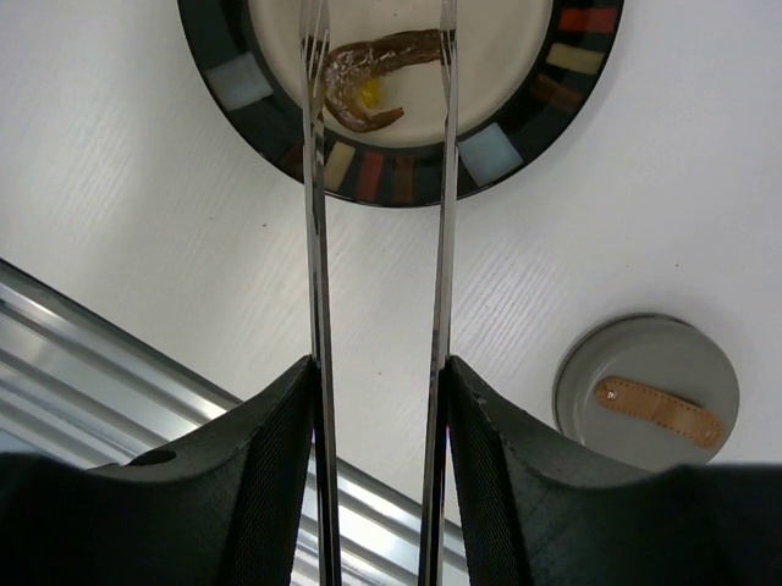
In the gripper's forward direction, the gap from the tips to the plate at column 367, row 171 measures 14 centimetres.
With respect to the gripper tips, the lateral displacement of the lid is 15 centimetres right.
